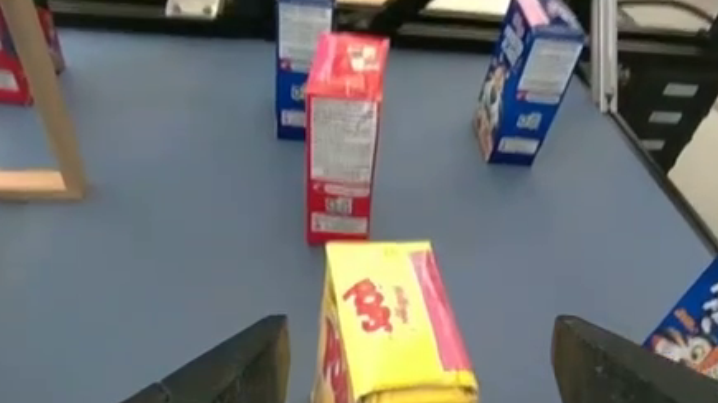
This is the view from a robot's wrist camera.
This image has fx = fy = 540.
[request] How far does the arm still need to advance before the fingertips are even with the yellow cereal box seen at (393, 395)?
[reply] 40 millimetres.
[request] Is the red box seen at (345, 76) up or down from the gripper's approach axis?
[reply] Up.
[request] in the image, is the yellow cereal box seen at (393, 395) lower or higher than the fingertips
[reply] Lower.
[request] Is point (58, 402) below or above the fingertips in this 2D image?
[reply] Below.
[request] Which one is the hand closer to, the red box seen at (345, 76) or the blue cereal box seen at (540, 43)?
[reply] The red box.
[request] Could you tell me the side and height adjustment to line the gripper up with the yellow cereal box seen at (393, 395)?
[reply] Left 4 millimetres, down 43 millimetres.
